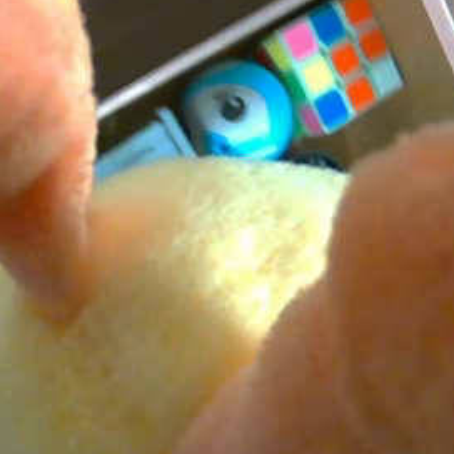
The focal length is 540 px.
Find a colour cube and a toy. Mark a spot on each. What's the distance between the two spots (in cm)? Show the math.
Colour cube: pixel (327, 54), depth: about 27.4 cm
Toy: pixel (234, 102), depth: about 26.0 cm
Offset in the image plane: about 5.5 cm
Depth offset = 27.4 - 26.0 = 1.4 cm
Total distance = sqrt(offset in the image plane^2 + depth offset^2) = sqrt(5.5^2 + 1.4^2) = 5.7 cm
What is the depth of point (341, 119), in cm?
27.9
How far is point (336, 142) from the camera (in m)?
0.342
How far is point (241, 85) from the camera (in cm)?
26.1
